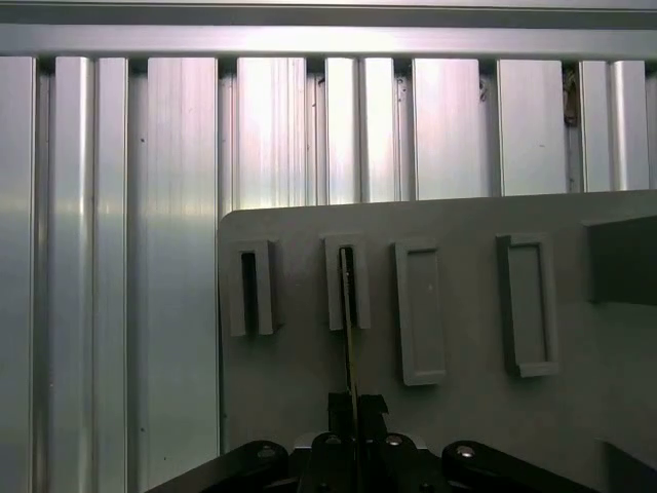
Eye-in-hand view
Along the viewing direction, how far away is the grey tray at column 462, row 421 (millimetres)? About 172 millimetres.
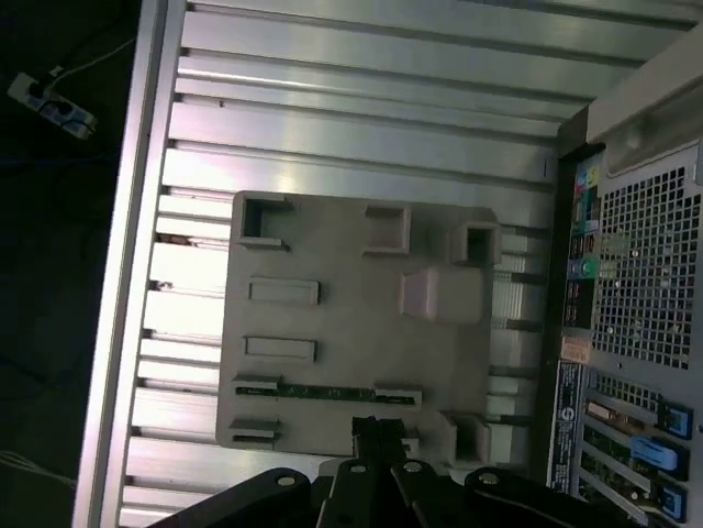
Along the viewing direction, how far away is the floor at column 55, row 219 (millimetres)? About 1165 millimetres.
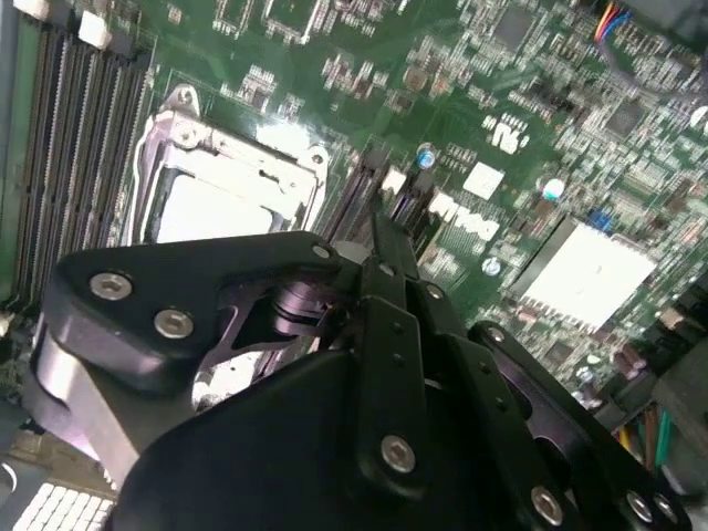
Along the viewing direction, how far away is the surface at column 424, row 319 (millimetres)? About 119 millimetres.
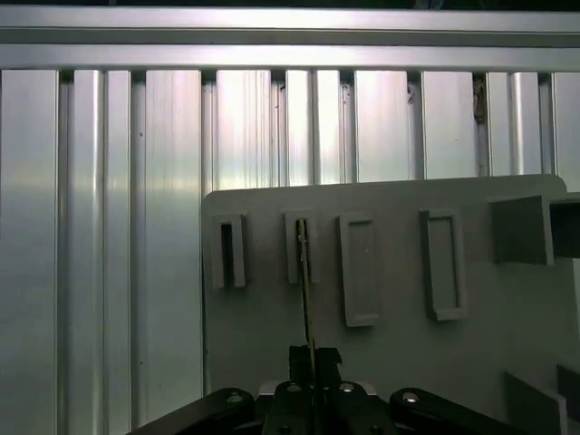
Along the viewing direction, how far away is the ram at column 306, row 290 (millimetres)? About 166 millimetres.
